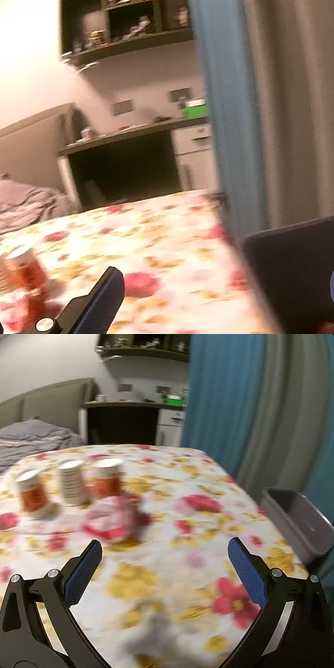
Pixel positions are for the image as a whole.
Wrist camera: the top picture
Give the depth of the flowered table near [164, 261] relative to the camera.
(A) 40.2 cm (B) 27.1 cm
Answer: A
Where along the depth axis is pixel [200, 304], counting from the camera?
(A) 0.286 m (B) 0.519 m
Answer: A
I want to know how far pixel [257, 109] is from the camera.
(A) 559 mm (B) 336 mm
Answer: A
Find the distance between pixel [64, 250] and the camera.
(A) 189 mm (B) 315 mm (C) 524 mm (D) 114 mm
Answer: C
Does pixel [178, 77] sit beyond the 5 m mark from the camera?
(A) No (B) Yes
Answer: A
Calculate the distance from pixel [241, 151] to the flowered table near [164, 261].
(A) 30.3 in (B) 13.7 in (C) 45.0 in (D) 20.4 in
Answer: D
